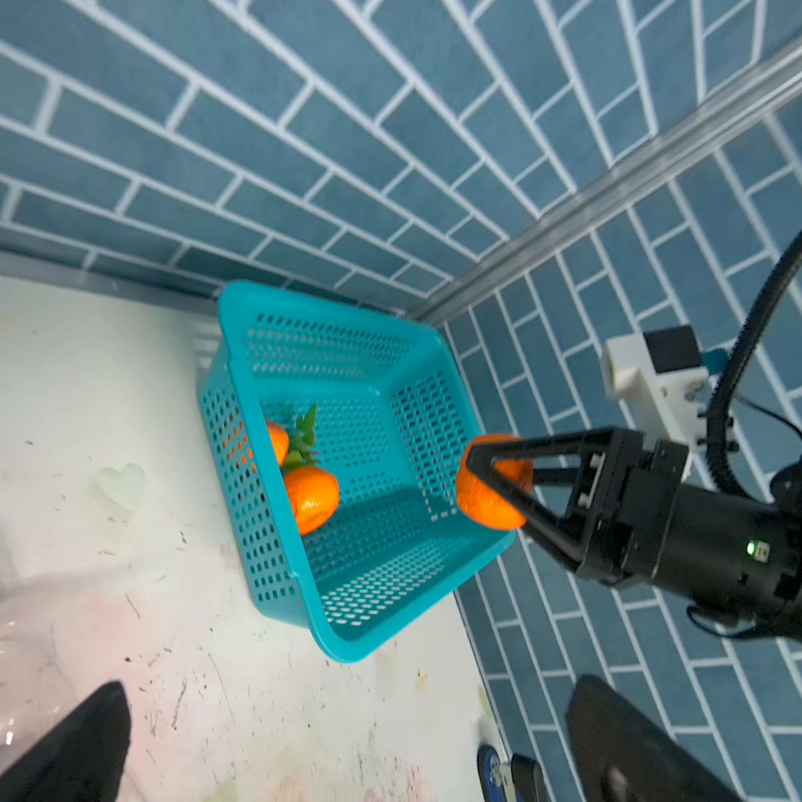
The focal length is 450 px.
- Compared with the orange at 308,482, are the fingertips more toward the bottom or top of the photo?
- The fingertips are closer to the bottom edge than the orange at 308,482.
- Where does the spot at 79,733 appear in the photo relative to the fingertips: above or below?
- In the photo, the spot at 79,733 is below the fingertips.
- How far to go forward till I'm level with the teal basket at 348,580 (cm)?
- Something like 27.2 centimeters.
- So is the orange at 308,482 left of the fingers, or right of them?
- Left, I think.
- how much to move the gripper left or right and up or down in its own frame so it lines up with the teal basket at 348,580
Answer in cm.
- It's 0.1 centimeters to the left and 23.8 centimeters down.
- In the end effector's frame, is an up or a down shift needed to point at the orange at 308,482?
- For pointing at the orange at 308,482, the required vertical shift in the gripper frame is down.
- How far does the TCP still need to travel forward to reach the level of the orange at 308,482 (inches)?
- About 10.2 inches along the axis.
